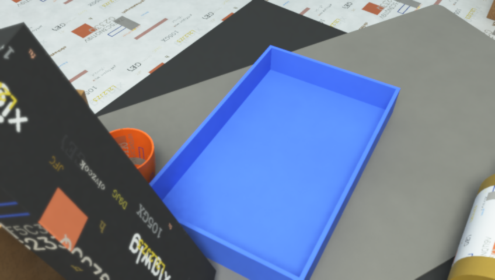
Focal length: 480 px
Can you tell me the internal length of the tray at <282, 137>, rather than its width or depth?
21 centimetres
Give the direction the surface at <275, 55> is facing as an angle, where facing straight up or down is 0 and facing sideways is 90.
90 deg
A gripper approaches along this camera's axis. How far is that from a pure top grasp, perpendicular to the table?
43 deg
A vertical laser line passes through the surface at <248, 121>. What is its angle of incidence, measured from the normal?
0 deg
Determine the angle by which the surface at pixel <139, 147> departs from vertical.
6 deg
